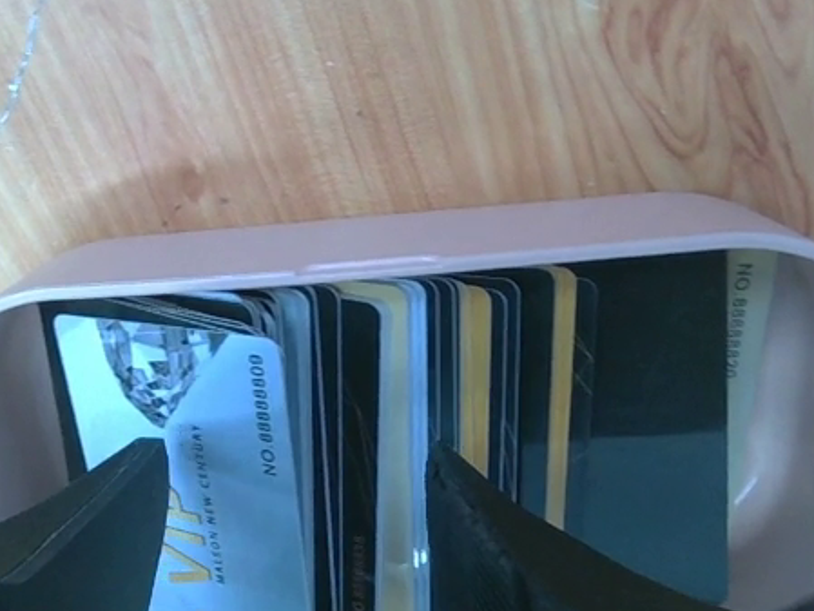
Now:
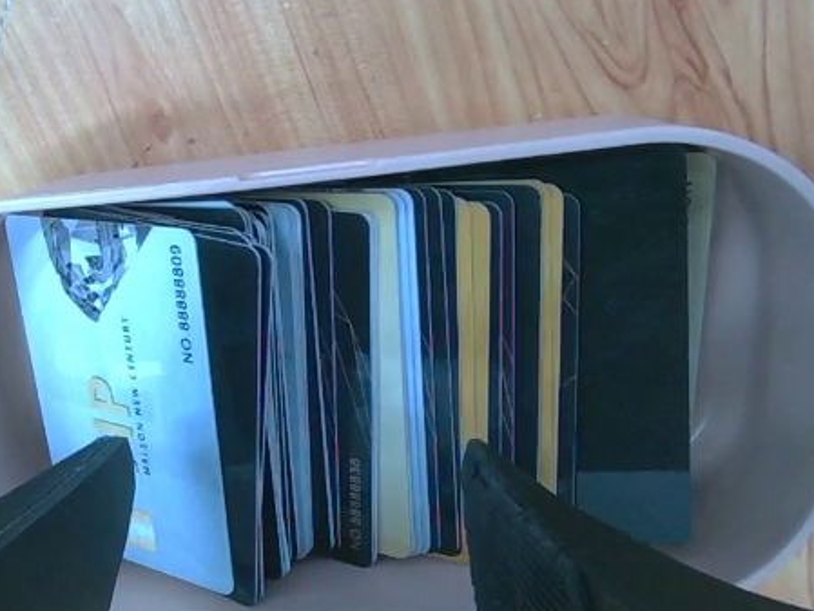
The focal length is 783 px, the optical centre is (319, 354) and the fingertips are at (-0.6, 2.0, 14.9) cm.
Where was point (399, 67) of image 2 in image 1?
[447, 132]
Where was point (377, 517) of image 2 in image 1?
[380, 591]
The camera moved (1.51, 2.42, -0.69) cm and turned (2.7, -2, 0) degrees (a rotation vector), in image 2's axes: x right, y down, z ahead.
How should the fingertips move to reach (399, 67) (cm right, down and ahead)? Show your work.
In image 1: (447, 132)
Lens distortion: small
With the camera's turn undone = (447, 132) rotated by (-2.7, 2, 0) degrees = (474, 170)
Parallax in y = 170 - 67 = 103 px
Pixels from centre = 170 - 354 = -184 px
Depth = (focal length · move down - pixels from centre · move ahead) / parallax = (783 · 2.42 - (-184) · (-0.69)) / 103 = (1894.86 - 126.96) / 103 = 1767.9 / 103 = 17.2 cm
Right of the camera = (x - centre x) · depth / focal length = (399 - 319) · 17.2 / 783 = 1.8 cm
Down from the camera = (y - centre y) · depth / focal length = (67 - 354) · 17.2 / 783 = -6.3 cm
Offset = (right, down, depth) - fingertips = (1.8, -6.3, 17.2) - (-0.6, 2.0, 14.9) = (2.4, -8.3, 2.3) cm
Between the fingers? no
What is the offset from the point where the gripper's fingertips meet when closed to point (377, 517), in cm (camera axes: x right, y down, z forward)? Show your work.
In image 1: (380, 591)
Lens distortion: small
With the camera's turn undone = (380, 591) rotated by (-2.7, 2, 0) degrees = (409, 633)
Parallax in y = 633 - 517 = 116 px
Pixels from centre = 633 - 354 = 279 px
Depth = (focal length · move down - pixels from centre · move ahead) / parallax = (783 · 2.42 - 279 · (-0.69)) / 116 = (1894.86 - (-192.51)) / 116 = 2087.37 / 116 = 18.0 cm
Right of the camera = (x - centre x) · depth / focal length = (377 - 319) · 18.0 / 783 = 1.3 cm
Down from the camera = (y - centre y) · depth / focal length = (517 - 354) · 18.0 / 783 = 3.7 cm
Offset = (right, down, depth) - fingertips = (1.3, 3.7, 18.0) - (-0.6, 2.0, 14.9) = (1.9, 1.7, 3.1) cm
Between the fingers? no
